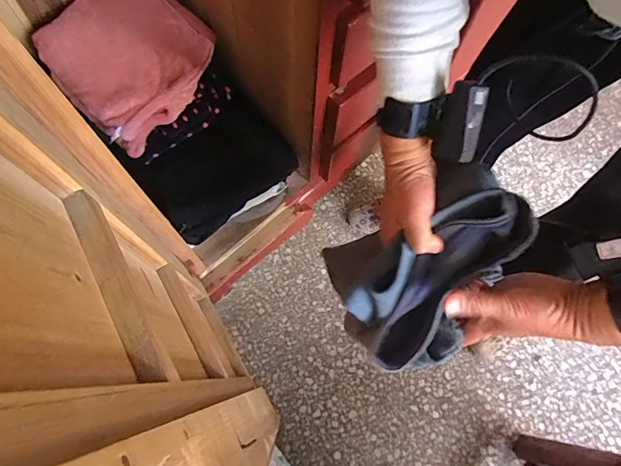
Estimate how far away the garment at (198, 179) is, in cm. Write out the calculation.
Edges: (155, 205), (269, 120)
Physical size ≈ 28.2 cm
Size in the image = √((269 - 155)² + (205 - 120)²) = 142 px
Focal length ≈ 420 px
Depth = focal length × physical size / size in the image = 420 × 28.2 / 142 = 83.4 cm
